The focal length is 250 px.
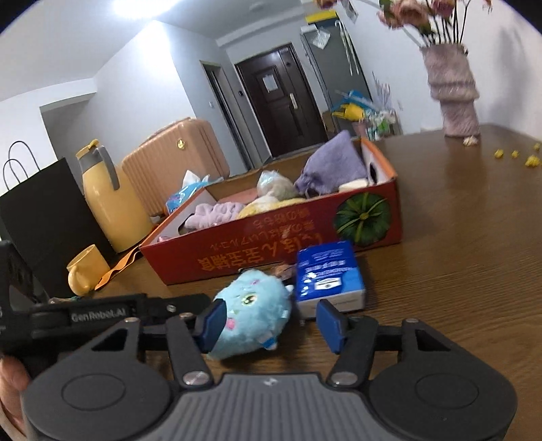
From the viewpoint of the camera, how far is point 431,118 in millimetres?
1031

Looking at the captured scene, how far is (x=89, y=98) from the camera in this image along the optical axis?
2.50m

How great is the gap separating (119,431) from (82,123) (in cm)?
440.7

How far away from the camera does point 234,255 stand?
285mm

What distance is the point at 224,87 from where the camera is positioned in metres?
3.55

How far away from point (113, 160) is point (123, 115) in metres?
0.70

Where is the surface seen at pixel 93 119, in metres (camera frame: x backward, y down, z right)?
(-2.683, -1.852, -2.641)

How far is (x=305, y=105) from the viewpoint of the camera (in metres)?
4.16

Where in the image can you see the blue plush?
(251, 311)

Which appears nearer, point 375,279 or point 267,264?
point 375,279

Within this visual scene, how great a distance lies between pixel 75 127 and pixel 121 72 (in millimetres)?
1335

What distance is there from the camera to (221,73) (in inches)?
136.31

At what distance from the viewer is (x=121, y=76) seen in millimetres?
2313

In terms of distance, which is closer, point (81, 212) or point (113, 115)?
point (81, 212)

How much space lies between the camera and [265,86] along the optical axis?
4.09 metres

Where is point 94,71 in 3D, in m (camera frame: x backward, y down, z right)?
(-2.222, -2.451, -2.511)

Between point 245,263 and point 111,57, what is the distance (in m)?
3.84

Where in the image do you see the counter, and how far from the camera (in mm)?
(457,272), 174 mm
